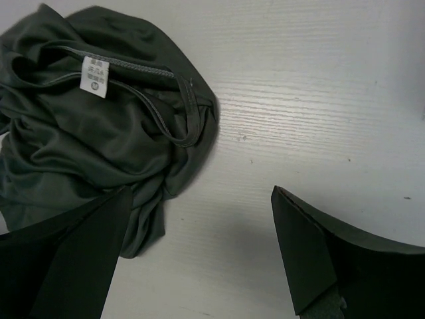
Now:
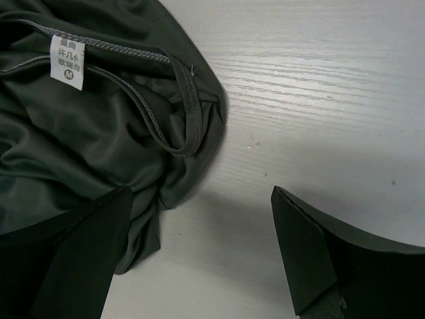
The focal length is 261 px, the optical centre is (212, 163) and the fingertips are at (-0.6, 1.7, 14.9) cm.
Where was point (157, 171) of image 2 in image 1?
[164, 162]
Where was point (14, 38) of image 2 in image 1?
[50, 61]
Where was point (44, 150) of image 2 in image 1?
[71, 147]
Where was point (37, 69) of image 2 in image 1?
[69, 83]
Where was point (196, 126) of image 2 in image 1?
[195, 123]
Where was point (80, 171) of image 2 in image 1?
[100, 162]
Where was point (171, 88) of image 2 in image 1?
[174, 97]
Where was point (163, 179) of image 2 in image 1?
[167, 170]
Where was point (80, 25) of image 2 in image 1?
[105, 49]
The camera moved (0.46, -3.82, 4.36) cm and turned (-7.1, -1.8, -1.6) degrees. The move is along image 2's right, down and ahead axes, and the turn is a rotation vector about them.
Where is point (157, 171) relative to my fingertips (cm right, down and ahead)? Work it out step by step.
Same point in image 1: (164, 162)
Lens distortion: small
Corrected for the turn = (164, 162) rotated by (7.1, 1.8, 1.6) degrees = (173, 128)
Parallax in y = 128 - 171 = -43 px
Pixels from centre = 128 - 163 = -35 px
Depth = (focal length * move down - pixels from centre * move ahead) / parallax = (261 * (-3.82) - (-35) * 4.36) / (-43) = (-997.02 - (-152.6)) / (-43) = -844.42 / (-43) = 19.6 cm
Right of the camera = (x - centre x) * depth / focal length = (157 - 212) * 19.6 / 261 = -4.1 cm
Down from the camera = (y - centre y) * depth / focal length = (171 - 163) * 19.6 / 261 = 0.6 cm
From the fingertips = (right, down, depth) - fingertips = (-4.1, 0.6, 19.6) - (-0.6, 1.7, 14.9) = (-3.5, -1.1, 4.7) cm
Would the fingertips close on that exact spot? no
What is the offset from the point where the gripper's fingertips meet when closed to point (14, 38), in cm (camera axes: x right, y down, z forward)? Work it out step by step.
Same point in image 1: (50, 61)
Lens distortion: small
Corrected for the turn = (50, 61) rotated by (7.1, 1.8, 1.6) degrees = (55, 19)
Parallax in x = 55 - 14 = 41 px
Pixels from centre = 55 - 212 = -157 px
Depth = (focal length * move right - pixels from centre * move ahead) / parallax = (261 * 0.46 - (-157) * 4.36) / 41 = (120.06 - (-684.52)) / 41 = 804.58 / 41 = 19.6 cm
Right of the camera ~ -15.1 cm
Down from the camera ~ -9.5 cm
From the fingertips = (right, down, depth) - fingertips = (-15.1, -9.5, 19.6) - (-0.6, 1.7, 14.9) = (-14.5, -11.2, 4.7) cm
Would the fingertips close on that exact spot? no
